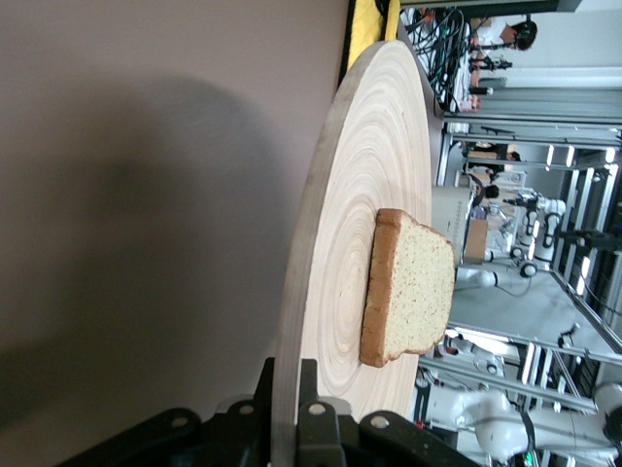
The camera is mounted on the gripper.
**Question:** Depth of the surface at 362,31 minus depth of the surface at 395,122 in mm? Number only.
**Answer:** 256

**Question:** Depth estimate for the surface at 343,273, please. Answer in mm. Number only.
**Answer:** 211

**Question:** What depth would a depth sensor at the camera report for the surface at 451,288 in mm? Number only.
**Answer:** 342

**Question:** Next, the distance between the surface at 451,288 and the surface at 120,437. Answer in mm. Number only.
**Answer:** 299

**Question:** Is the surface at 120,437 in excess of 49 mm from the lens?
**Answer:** Yes.

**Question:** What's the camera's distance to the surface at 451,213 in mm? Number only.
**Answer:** 1188

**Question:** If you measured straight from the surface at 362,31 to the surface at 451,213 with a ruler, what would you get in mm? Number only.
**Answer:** 811

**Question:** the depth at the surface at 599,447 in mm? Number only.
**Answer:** 976

